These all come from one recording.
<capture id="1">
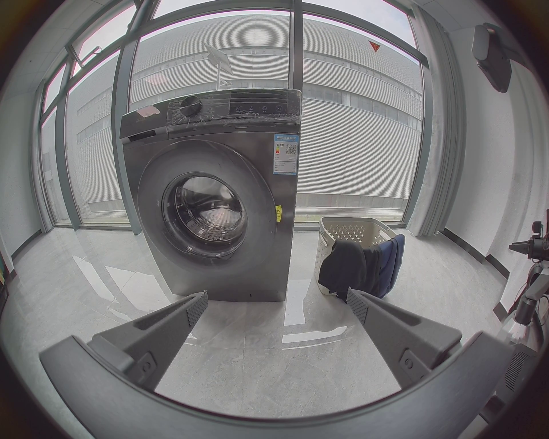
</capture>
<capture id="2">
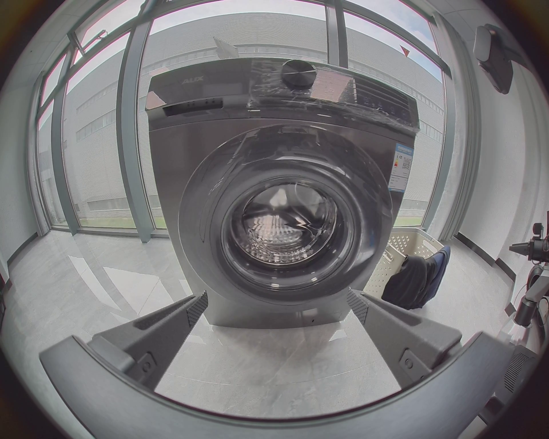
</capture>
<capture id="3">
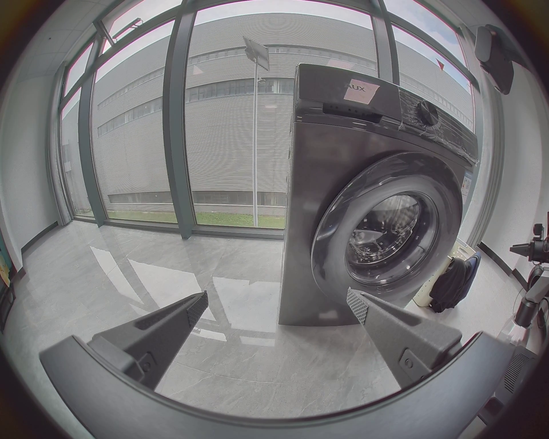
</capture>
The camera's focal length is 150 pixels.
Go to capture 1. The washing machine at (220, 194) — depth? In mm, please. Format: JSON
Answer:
{"value_mm": 426}
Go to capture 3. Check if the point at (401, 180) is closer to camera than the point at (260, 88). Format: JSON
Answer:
{"value": true}
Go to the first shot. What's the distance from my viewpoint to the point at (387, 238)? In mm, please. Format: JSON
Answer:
{"value_mm": 660}
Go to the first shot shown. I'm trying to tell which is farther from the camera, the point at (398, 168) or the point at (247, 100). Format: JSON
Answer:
{"value": "point at (398, 168)"}
